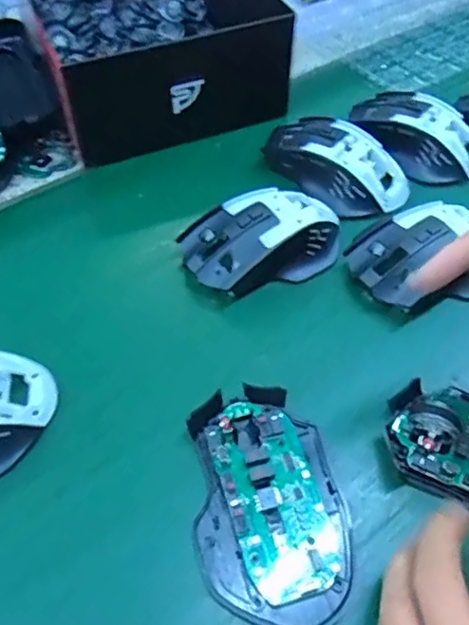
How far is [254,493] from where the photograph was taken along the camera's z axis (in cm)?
29.0

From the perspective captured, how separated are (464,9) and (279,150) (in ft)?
1.148

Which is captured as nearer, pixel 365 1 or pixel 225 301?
pixel 225 301

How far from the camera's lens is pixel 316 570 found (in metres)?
0.269

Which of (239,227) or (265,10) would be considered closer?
(239,227)

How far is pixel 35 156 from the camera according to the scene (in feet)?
1.466

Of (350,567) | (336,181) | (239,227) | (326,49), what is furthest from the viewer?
(326,49)

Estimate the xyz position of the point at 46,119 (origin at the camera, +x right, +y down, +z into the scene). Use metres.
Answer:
(-0.155, -0.160, 0.459)

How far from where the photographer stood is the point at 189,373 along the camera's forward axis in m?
0.358

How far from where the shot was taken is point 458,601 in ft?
0.710

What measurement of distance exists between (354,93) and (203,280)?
0.280 meters

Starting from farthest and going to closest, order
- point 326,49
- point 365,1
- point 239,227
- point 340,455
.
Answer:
point 365,1 > point 326,49 > point 239,227 > point 340,455

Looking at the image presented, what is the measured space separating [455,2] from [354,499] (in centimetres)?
57.6

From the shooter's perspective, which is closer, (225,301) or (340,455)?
(340,455)

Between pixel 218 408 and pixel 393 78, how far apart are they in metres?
0.370

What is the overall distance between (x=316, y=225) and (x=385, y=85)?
0.216m

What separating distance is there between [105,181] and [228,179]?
0.315 ft

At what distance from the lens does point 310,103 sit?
21.55 inches

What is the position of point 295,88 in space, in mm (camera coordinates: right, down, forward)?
(61, -222, 555)

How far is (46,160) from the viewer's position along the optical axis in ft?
1.464

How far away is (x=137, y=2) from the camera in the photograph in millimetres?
572

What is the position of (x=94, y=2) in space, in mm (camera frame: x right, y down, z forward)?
(-141, -313, 556)

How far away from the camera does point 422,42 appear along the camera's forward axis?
0.561 m
